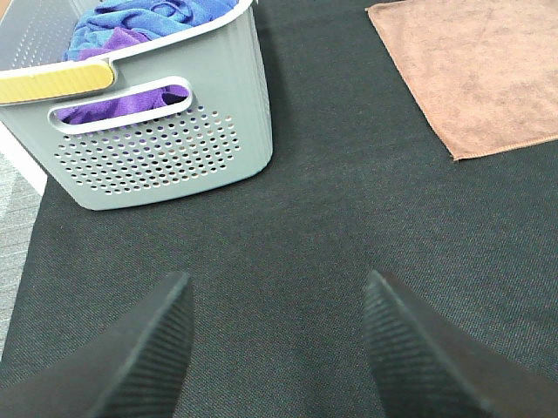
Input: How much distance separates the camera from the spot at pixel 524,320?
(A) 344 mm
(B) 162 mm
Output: A
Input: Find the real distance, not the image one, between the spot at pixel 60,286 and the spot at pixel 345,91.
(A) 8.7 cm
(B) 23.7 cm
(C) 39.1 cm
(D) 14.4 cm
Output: C
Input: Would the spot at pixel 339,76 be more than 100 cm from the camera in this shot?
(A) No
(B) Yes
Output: A
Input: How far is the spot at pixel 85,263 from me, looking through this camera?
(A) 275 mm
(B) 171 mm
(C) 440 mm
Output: C
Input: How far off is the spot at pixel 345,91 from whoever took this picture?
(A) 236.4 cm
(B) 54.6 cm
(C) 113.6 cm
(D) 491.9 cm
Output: B
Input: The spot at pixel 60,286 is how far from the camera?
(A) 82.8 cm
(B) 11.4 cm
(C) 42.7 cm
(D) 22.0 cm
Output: C
